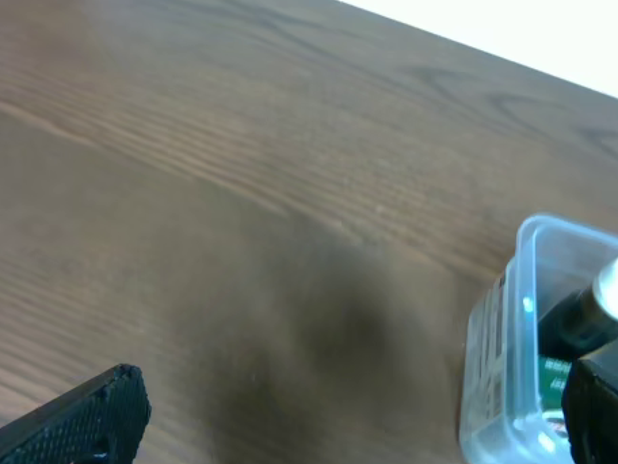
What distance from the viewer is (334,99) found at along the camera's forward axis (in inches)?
17.01

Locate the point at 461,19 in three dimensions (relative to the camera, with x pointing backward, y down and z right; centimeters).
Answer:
(-52.3, -26.1, 18.7)

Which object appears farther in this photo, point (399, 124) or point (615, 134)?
point (615, 134)

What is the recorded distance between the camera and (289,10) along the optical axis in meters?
0.515

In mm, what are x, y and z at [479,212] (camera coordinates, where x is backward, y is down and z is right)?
(-373, -17, 149)

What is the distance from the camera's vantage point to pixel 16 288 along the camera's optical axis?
0.282 metres

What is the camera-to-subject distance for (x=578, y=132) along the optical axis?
46.4cm

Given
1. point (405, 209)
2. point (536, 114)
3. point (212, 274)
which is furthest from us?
point (536, 114)

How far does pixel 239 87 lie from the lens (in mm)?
422

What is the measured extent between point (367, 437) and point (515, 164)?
0.977 feet

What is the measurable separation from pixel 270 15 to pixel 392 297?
364mm

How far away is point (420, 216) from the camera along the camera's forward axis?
36.0 centimetres

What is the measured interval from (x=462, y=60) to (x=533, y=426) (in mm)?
451

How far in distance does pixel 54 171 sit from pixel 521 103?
0.460m

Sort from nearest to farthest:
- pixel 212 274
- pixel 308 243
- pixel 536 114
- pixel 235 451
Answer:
pixel 235 451
pixel 212 274
pixel 308 243
pixel 536 114

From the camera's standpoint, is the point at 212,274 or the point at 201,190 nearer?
the point at 212,274

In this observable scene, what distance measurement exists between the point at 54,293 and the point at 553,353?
11.91 inches

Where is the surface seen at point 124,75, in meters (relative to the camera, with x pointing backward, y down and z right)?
(-0.408, -0.141, -0.165)

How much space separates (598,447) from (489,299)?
20.4cm

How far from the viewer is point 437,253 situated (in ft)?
1.119

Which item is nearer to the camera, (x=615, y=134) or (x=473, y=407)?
(x=473, y=407)

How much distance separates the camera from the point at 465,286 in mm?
327

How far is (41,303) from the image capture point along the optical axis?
0.279 m
